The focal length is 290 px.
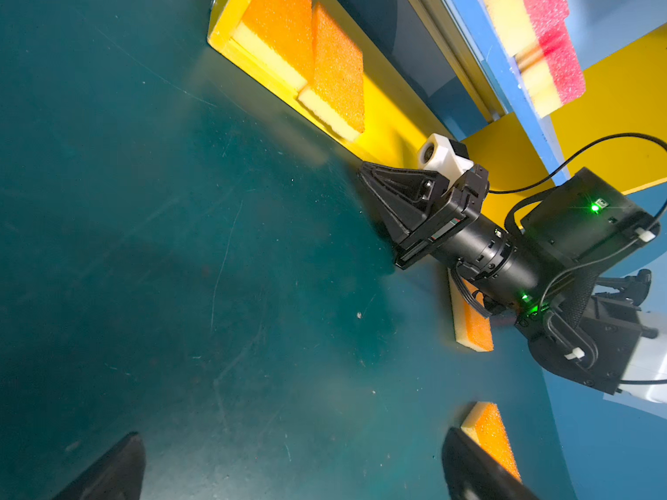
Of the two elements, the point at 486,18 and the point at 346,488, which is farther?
the point at 486,18

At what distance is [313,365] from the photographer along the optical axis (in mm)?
207

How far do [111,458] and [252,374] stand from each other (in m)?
0.103

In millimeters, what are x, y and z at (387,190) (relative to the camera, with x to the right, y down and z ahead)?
(46, -49, 281)

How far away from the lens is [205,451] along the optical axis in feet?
0.452

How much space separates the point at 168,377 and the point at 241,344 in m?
0.044

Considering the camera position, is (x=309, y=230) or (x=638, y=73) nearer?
(x=309, y=230)

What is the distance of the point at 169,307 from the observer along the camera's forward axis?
0.473ft

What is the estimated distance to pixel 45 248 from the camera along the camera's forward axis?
0.368 ft

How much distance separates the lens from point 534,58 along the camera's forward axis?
1.003ft

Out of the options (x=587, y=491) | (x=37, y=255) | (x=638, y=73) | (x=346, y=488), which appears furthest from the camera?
(x=587, y=491)

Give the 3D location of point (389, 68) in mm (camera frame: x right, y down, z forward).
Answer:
(72, -232, 439)

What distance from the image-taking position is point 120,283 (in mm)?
130

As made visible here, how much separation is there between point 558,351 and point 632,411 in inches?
21.10

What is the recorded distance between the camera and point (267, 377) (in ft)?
0.579

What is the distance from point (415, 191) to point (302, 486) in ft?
0.828

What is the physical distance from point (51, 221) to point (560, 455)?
0.829 metres

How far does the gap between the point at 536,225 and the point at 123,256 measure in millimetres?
306

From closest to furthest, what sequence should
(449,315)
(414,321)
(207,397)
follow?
(207,397) < (414,321) < (449,315)

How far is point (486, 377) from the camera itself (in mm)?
438

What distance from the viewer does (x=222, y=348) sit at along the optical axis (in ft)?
0.525

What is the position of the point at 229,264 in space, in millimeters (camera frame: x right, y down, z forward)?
(-67, 9, 179)

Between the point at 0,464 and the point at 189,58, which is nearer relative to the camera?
the point at 0,464
